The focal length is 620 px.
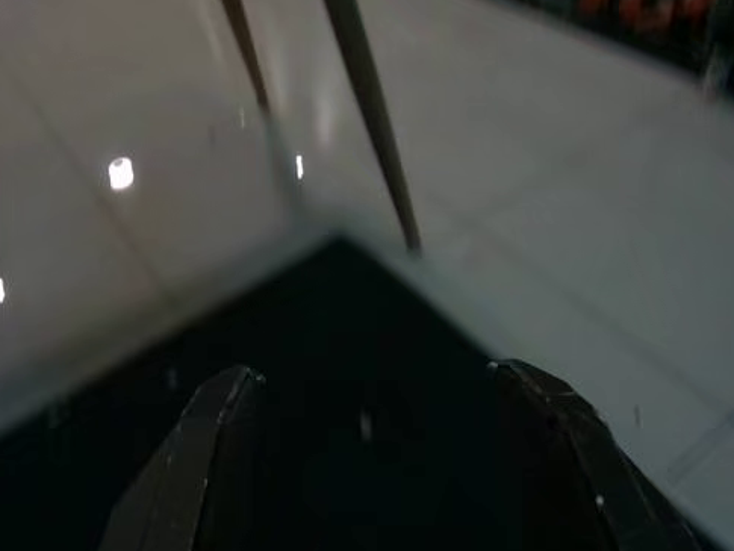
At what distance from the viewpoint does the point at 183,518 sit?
7.0cm

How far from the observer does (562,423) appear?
0.282ft

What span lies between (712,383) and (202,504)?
1.10 meters

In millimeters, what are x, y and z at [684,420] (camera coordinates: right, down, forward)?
(489, 224, 964)

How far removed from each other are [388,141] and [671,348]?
58.1cm

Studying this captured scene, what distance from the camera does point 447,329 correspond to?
1.09 meters

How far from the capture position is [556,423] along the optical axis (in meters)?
0.09

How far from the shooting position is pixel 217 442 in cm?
8.4

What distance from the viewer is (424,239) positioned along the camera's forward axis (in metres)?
1.25

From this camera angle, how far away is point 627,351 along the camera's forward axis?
1.04m

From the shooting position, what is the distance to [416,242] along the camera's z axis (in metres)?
1.21

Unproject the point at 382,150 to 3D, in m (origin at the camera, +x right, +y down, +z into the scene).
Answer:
(0.024, -0.209, 1.053)

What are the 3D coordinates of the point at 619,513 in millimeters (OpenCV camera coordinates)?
(29, 28, 71)

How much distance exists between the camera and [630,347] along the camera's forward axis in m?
1.05
